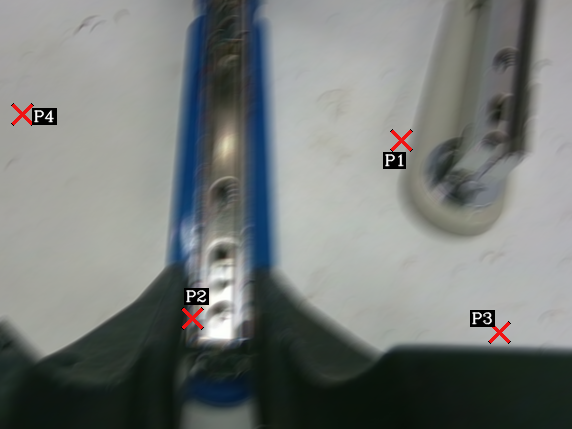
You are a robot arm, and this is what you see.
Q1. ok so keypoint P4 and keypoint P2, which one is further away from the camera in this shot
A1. keypoint P4

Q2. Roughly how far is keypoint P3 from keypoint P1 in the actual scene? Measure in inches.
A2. about 3.1 in

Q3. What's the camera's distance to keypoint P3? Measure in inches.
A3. about 6.6 in

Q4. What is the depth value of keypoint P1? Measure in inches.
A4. about 7.6 in

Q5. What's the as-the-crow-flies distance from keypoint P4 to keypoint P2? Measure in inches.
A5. about 4.5 in

